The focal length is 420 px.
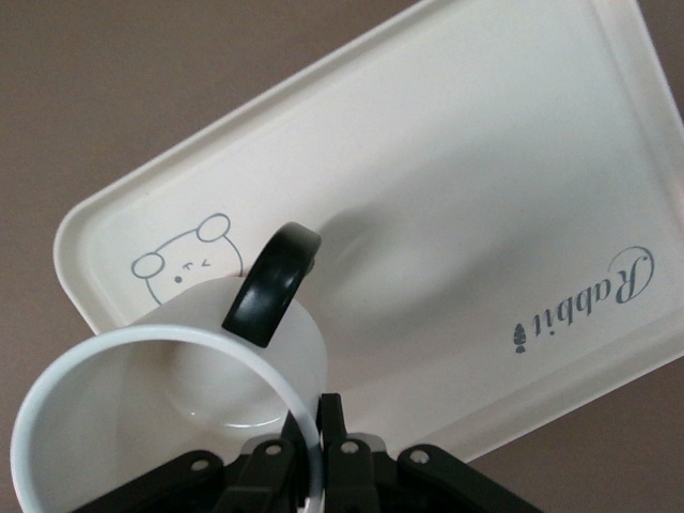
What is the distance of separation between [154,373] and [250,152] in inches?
4.49

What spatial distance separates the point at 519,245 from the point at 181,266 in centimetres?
17.9

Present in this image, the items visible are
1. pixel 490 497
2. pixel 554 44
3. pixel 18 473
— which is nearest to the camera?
pixel 490 497

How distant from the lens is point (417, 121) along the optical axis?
0.674 ft

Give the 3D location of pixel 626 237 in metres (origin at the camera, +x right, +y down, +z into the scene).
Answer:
(0.149, -0.012, 0.218)

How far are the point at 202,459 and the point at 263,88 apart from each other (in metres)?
0.168

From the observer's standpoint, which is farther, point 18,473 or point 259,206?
point 259,206

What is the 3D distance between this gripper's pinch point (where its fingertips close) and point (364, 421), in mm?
80

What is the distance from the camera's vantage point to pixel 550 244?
21.8 centimetres

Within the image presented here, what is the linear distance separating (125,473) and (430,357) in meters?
0.152

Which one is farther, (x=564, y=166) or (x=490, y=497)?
(x=564, y=166)

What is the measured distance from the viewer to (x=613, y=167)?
210mm

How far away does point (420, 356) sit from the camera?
9.00 inches

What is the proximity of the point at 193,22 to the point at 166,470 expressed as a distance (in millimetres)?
196

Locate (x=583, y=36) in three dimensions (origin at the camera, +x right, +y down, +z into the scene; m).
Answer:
(0.115, -0.108, 0.198)

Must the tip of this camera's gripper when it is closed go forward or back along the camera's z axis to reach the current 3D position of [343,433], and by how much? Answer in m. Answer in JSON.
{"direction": "back", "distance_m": 0.035}

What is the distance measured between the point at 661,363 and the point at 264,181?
232 mm

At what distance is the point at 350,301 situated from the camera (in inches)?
8.76

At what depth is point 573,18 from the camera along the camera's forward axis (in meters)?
0.196

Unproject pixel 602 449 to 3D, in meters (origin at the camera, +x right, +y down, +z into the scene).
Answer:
(0.151, 0.111, 0.241)

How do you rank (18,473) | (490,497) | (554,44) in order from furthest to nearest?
(554,44) > (18,473) > (490,497)

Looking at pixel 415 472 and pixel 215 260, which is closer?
pixel 415 472

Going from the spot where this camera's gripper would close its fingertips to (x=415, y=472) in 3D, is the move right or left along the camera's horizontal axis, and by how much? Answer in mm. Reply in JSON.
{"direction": "right", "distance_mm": 28}

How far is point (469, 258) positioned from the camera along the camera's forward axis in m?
0.219

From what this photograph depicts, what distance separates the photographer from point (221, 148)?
207mm

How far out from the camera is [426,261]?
0.219 m

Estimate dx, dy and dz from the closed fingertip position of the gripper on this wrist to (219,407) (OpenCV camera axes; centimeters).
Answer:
(-5.1, 0.9, 3.7)
